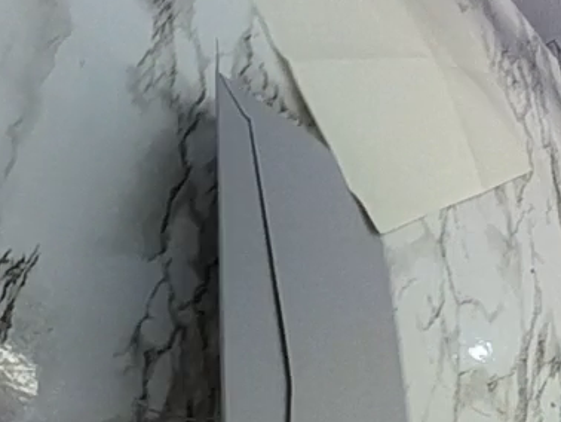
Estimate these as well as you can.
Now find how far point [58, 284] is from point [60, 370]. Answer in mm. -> 28 millimeters.
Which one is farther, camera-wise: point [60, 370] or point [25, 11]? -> Point [25, 11].
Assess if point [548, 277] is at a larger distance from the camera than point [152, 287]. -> Yes.
